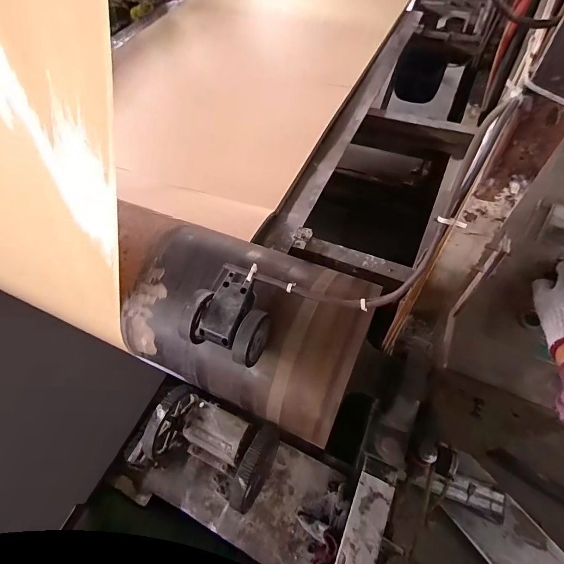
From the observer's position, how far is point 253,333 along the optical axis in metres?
0.36

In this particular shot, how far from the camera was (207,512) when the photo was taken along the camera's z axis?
1.728 ft

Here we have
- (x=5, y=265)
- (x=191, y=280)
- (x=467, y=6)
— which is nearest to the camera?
(x=191, y=280)

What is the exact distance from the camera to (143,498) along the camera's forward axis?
0.55 meters

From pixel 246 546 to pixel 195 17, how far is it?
196.6 centimetres

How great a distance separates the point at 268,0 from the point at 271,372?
2.01 meters

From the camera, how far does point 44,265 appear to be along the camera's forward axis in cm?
134.7

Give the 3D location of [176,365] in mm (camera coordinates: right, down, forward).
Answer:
(-144, 114, 469)

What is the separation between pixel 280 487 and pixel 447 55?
1.63 meters

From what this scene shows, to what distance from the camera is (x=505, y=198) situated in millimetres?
351

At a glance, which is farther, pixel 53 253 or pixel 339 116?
pixel 53 253

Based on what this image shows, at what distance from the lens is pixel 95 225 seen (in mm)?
432

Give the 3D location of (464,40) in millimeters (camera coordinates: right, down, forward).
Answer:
(702, -931, 1323)

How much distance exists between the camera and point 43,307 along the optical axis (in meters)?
1.37

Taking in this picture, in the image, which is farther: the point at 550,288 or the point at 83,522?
the point at 83,522

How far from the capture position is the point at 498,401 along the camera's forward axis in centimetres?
103.8

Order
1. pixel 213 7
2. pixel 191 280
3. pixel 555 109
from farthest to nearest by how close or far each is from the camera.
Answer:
pixel 213 7 > pixel 191 280 > pixel 555 109

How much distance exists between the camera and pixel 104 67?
0.35m

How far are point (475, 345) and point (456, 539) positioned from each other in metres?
0.82

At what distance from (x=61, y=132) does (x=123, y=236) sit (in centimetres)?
15.7

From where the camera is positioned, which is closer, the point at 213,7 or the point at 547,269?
the point at 547,269

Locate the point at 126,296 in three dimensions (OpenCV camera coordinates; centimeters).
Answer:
(-21.3, 2.0, 47.1)

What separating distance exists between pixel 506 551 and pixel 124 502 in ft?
3.52
